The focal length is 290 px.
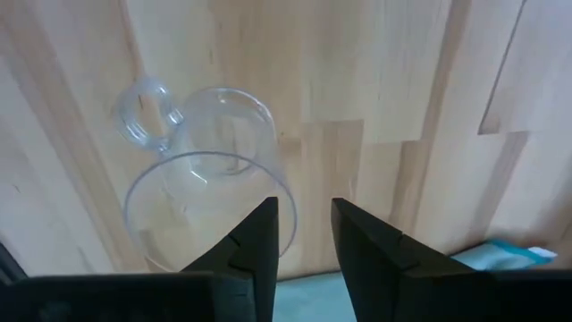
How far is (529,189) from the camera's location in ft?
0.797

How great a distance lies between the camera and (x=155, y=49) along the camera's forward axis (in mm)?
161

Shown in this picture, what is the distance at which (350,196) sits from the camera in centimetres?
22.8

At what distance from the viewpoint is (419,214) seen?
0.805ft

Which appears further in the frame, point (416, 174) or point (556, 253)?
point (556, 253)

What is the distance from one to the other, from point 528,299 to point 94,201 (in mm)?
238

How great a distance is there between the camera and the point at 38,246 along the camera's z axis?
219 mm

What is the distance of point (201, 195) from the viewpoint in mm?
212

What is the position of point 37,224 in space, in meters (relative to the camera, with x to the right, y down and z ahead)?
(-0.180, 0.047, 0.210)

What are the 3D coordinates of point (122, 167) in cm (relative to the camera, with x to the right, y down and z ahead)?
(-10.9, 0.5, 19.6)

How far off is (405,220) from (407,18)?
159 mm

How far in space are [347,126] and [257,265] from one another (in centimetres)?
15.2

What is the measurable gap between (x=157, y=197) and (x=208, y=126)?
0.068 m

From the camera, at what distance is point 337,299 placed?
0.271m

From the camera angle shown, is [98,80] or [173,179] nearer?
[98,80]

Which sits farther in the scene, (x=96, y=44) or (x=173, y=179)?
(x=173, y=179)

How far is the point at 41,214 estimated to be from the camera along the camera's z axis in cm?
20.7

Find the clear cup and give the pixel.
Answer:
(201, 174)
